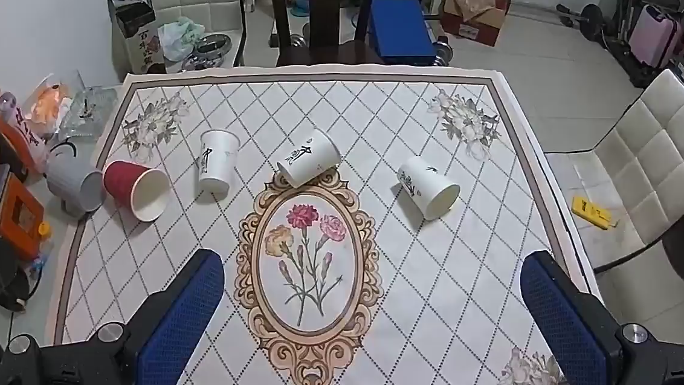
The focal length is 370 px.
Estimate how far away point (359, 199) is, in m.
0.598
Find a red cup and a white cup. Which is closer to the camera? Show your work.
Red cup: at (140, 189), depth: about 49.0 cm
White cup: at (429, 189), depth: about 55.0 cm
Depths: 49.0 < 55.0
Closer: red cup
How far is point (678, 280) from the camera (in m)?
1.218
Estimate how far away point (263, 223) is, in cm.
55.1
